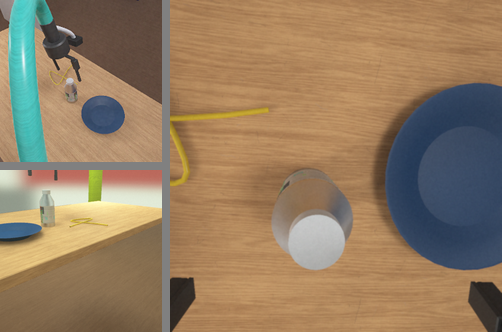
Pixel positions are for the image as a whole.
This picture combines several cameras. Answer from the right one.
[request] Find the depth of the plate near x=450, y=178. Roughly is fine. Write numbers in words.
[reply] Thirty centimetres
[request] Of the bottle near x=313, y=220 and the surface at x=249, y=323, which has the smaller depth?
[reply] The bottle near x=313, y=220
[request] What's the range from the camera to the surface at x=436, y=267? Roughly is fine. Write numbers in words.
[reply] Thirty-one centimetres
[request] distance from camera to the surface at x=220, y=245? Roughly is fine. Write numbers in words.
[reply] Twenty-eight centimetres
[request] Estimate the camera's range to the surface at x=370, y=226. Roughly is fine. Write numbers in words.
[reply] Twenty-nine centimetres
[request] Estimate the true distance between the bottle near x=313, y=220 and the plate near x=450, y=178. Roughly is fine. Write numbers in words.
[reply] Twenty centimetres
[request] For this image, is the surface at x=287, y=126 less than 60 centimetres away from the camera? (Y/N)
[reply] Y
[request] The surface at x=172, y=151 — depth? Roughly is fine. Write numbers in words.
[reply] Twenty-six centimetres
